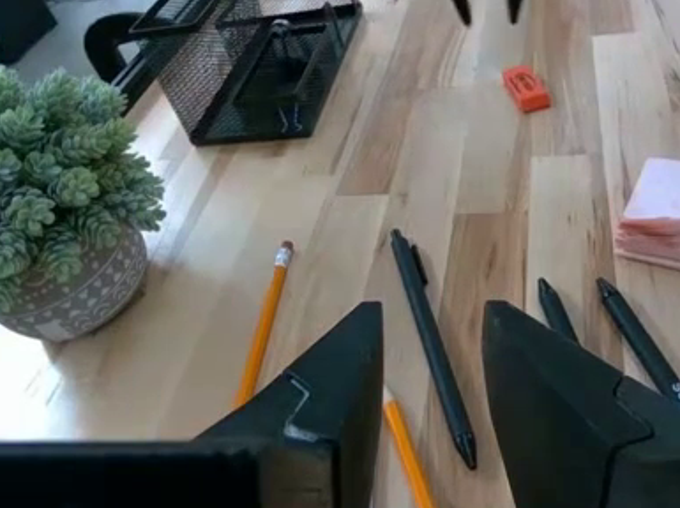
Could you work out how far sideways the hand needs to shift to line up with the eraser at (527,87) (meters)? Answer: right: 0.086m
What distance is the orange pencil at (414,475) from the robot's fingertips (meters)? Answer: 0.155m
how far do I still have to push forward to be even with the eraser at (527,87)
Use meters. Answer: 0.322m
Tell me whether the hand should shift up or down, as the wrist camera sees it, to point at the eraser at (527,87). Answer: up
